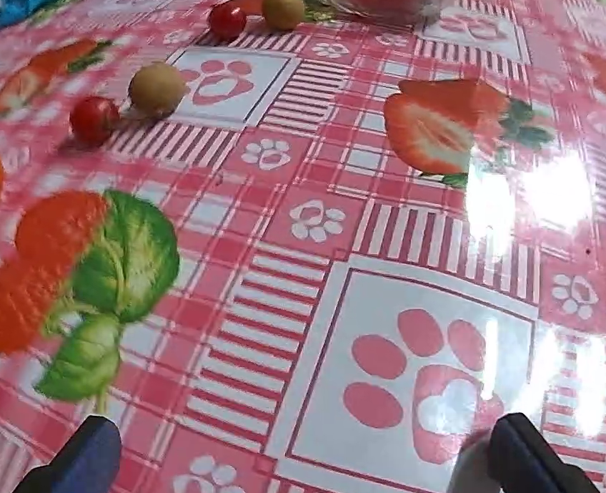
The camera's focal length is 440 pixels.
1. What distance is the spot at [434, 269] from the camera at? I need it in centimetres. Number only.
14
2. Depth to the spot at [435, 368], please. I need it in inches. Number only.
5
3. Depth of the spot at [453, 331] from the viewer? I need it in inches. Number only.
5
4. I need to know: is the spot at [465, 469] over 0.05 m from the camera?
yes
